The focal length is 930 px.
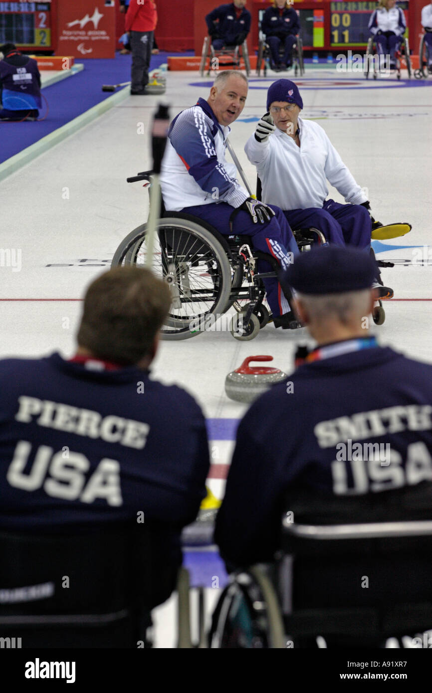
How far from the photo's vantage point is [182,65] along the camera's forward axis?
21.3 m

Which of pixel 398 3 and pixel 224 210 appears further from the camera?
pixel 398 3

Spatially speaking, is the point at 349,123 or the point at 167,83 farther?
the point at 167,83

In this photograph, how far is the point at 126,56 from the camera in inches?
962

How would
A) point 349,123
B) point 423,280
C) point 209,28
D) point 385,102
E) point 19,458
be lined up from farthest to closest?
1. point 209,28
2. point 385,102
3. point 349,123
4. point 423,280
5. point 19,458

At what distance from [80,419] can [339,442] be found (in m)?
0.49

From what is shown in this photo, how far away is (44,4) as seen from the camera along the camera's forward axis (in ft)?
70.7

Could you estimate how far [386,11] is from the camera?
17.8m

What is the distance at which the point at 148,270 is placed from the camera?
202 centimetres

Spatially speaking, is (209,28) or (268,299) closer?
(268,299)

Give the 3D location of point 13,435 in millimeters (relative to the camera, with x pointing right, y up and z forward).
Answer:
(-384, -169, 1770)

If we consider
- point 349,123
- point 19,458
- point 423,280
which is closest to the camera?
point 19,458

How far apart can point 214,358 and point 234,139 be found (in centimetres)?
735

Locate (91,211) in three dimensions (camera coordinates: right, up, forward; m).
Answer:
(-1.06, 1.15, 7.93)

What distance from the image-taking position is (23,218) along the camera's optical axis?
25.2 feet

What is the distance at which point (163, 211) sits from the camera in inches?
180

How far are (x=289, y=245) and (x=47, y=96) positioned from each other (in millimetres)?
12314

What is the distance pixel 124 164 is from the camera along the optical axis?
32.7ft

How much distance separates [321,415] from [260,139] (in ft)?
10.1

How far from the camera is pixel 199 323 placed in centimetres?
466

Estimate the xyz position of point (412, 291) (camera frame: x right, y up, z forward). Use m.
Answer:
(1.19, 0.33, 5.67)

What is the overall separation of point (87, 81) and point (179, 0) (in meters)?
7.69

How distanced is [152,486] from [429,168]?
327 inches
